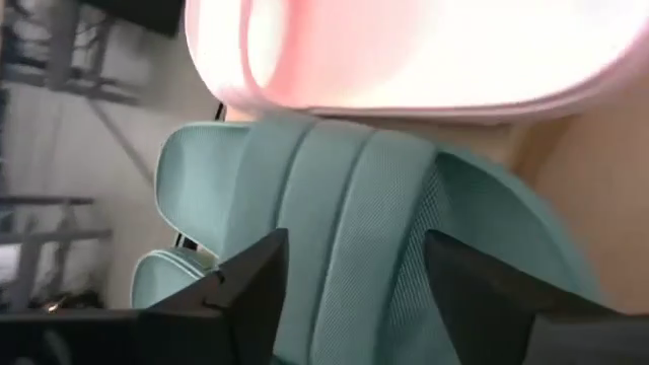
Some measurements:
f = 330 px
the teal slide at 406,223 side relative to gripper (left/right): right
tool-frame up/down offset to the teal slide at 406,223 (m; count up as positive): +0.008
